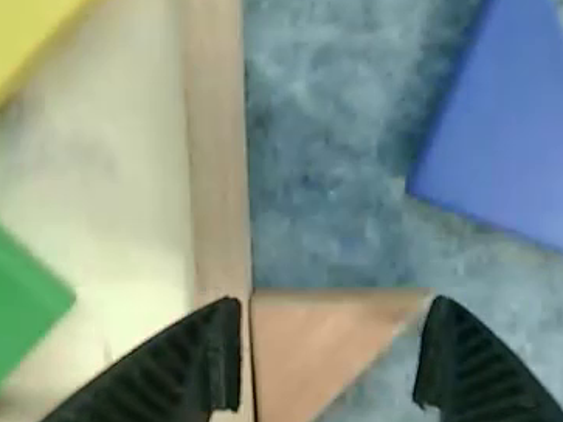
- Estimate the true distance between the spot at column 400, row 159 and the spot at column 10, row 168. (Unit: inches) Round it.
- Roughly 3 inches
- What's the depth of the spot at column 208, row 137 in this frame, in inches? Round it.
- Roughly 5 inches
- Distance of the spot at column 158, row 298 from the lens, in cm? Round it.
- Roughly 14 centimetres
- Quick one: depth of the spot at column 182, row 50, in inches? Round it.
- Roughly 5 inches
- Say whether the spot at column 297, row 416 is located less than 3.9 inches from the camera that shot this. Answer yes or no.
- No
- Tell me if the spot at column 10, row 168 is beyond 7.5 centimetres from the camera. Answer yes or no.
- Yes
